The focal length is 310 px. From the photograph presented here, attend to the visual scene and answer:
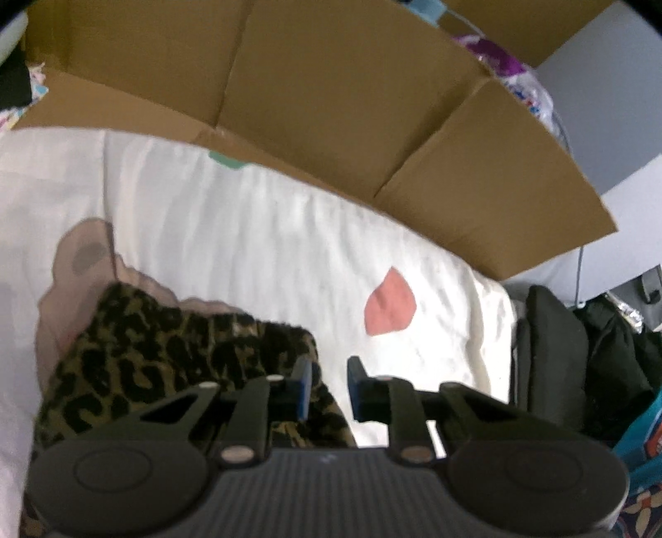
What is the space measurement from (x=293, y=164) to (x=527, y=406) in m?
0.412

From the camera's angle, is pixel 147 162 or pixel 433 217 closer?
pixel 147 162

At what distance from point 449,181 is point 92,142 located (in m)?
0.357

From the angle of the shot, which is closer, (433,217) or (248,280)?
(248,280)

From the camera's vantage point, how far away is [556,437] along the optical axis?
5.4 centimetres

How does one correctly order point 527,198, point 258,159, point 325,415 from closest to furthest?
point 325,415 → point 527,198 → point 258,159

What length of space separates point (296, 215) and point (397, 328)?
145 millimetres

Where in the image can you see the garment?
[166,352]

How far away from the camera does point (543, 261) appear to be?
1.077ft

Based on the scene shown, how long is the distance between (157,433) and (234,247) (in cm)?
19.9

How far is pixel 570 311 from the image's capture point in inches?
15.91

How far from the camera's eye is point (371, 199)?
0.331 m

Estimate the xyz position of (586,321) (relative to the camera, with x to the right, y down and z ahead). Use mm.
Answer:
(461, 63, 410)

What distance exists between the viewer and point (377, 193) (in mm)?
321

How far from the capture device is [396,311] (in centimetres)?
29.4

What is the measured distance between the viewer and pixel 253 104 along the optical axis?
278 mm

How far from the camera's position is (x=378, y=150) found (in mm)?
281

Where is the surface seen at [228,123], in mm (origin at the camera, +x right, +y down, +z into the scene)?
(-117, -185, 301)
